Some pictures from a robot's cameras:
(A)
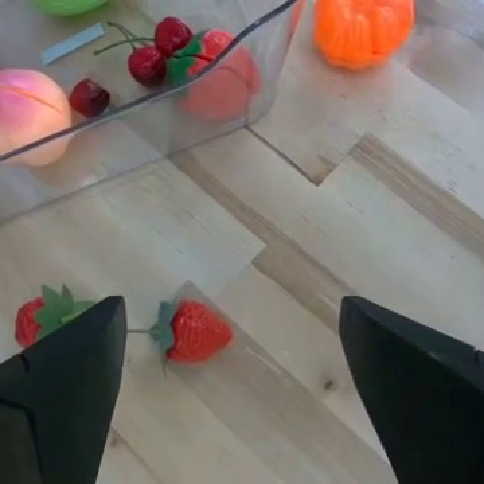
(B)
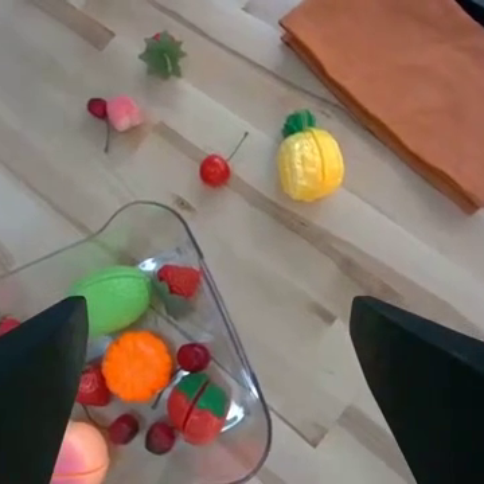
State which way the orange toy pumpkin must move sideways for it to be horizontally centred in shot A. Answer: Left
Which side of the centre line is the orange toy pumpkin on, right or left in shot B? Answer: Left
